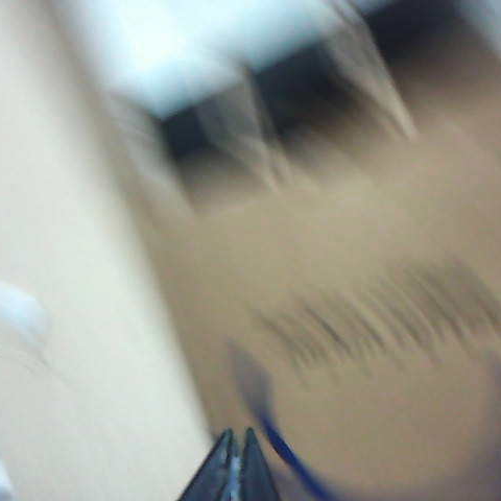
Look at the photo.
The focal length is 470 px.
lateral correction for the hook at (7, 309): left
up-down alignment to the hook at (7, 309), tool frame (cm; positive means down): 13.7
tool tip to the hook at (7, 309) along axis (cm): 20.6
